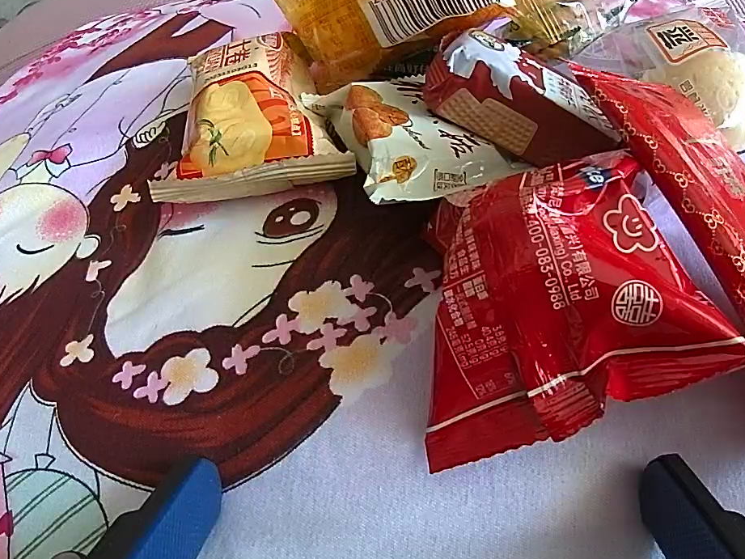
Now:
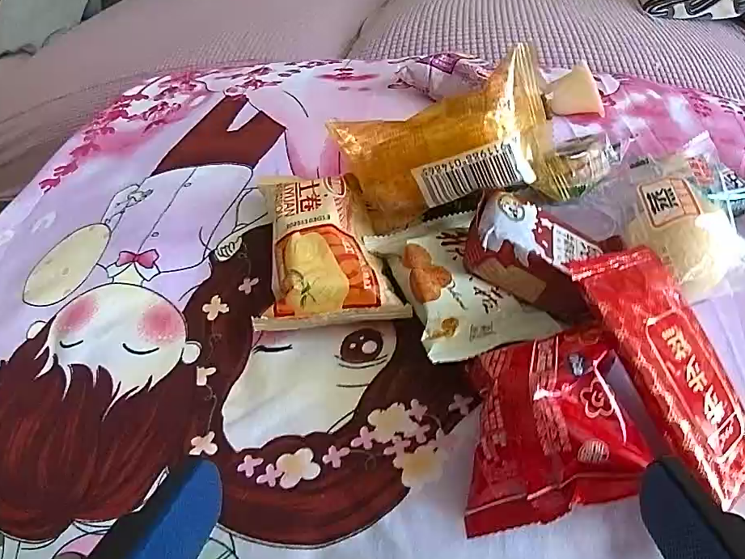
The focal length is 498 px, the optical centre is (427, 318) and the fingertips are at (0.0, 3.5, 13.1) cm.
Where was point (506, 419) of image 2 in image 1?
[486, 256]
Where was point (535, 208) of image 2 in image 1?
[517, 49]
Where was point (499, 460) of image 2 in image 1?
[477, 326]
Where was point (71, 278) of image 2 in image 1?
out of view
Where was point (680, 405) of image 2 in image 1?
out of view
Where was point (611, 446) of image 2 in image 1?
[664, 294]
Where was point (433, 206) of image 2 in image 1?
[388, 48]
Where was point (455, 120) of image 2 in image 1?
out of view
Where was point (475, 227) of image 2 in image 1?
[438, 54]
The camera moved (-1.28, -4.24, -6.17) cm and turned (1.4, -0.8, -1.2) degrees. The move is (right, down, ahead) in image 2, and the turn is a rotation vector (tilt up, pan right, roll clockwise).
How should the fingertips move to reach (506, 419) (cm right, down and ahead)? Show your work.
In image 1: (486, 256)
Lens distortion: small
Without the rotation = (486, 256) rotated by (-1.4, 0.8, 1.2) degrees = (494, 270)
Disparity in y = 270 − 419 = -149 px
Pixels from centre = 270 − 318 = -48 px
Depth = (focal length × move down − pixels from centre × move ahead) ÷ disparity = (498 × (-4.24) − (-48) × (-6.17)) ÷ (-149) = (-2111.52 − 296.16) ÷ (-149) = -2407.68 ÷ (-149) = 16.2 cm
Right of the camera = (x − centre x) × depth ÷ focal length = (506 − 427) × 16.2 ÷ 498 = 2.6 cm
Down from the camera = (y − centre y) × depth ÷ focal length = (419 − 318) × 16.2 ÷ 498 = 3.3 cm
From the fingertips = (right, down, depth) − fingertips = (2.6, 3.3, 16.2) − (0.0, 3.5, 13.1) = (2.6, -0.2, 3.1) cm
Between the fingers? no
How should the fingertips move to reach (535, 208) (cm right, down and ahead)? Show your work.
In image 1: (517, 49)
Lens distortion: too large to triangulate
Depth by eye ≈ 22.4 cm
Right of the camera ≈ 5.0 cm
Down from the camera ≈ -5.1 cm
From the fingertips = (right, down, depth) − fingertips = (5.0, -5.1, 22.4) − (0.0, 3.5, 13.1) = (5.0, -8.6, 9.3) cm
Between the fingers? no
